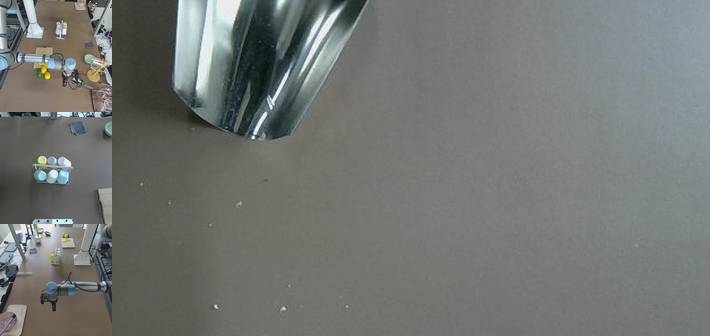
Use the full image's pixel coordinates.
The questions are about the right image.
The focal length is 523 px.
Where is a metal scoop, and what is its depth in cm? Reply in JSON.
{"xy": [269, 23], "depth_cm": 27.4}
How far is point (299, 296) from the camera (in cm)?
31.2
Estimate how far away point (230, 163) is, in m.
0.302
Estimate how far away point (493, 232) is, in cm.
31.8
